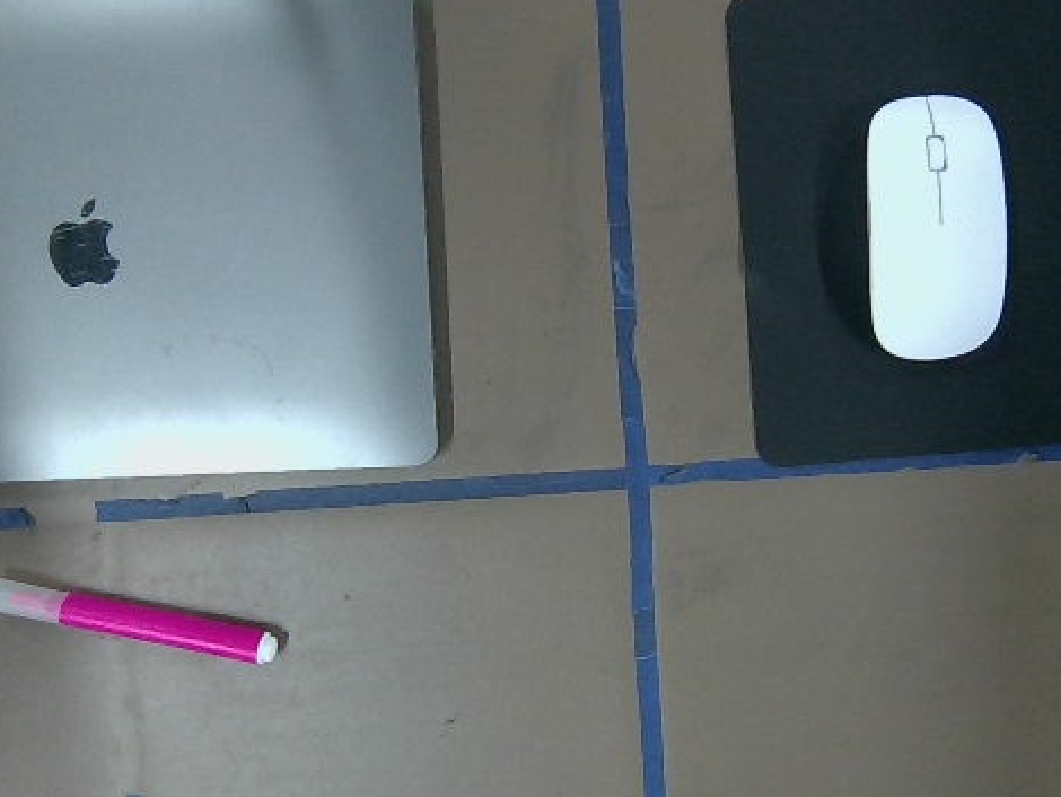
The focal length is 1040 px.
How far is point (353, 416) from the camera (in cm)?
47.4
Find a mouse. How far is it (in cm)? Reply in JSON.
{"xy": [933, 152], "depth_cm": 44.4}
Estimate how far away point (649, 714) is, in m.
0.493
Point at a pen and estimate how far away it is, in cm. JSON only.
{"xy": [145, 622], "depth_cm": 48.1}
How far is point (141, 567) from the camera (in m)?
0.487
